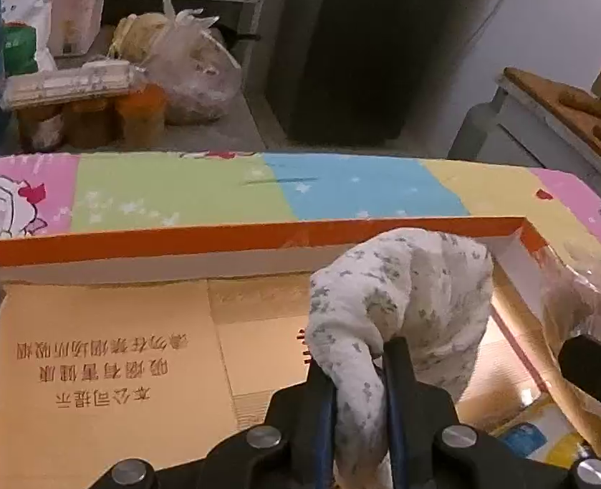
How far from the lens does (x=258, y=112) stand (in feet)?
6.43

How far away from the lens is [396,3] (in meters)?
1.51

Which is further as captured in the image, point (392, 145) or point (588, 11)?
point (392, 145)

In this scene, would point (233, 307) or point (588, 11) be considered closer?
point (233, 307)

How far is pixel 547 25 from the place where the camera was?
131.2 cm

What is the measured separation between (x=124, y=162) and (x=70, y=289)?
114 mm

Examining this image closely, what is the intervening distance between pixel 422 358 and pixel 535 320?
14.8cm

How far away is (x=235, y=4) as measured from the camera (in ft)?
5.26

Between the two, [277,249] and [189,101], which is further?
[189,101]

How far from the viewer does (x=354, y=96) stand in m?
1.80

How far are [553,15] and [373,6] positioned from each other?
69.8cm

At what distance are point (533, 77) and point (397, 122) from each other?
3.450ft

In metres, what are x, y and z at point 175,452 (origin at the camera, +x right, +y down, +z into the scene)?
(-0.047, 0.074, 0.142)

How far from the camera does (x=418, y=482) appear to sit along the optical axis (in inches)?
2.55

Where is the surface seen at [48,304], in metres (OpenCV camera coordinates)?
(-0.112, 0.026, 0.170)

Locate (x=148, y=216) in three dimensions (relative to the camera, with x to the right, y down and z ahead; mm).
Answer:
(-85, -15, 235)

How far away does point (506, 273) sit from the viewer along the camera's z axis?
0.825 ft

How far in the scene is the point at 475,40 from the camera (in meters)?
1.67

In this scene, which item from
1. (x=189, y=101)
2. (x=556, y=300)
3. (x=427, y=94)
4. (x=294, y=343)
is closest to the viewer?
(x=556, y=300)

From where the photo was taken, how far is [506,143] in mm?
988

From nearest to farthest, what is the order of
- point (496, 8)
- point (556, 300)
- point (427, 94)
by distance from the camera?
point (556, 300)
point (496, 8)
point (427, 94)

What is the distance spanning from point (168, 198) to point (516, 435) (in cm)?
21.5

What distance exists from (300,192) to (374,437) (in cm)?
20.5
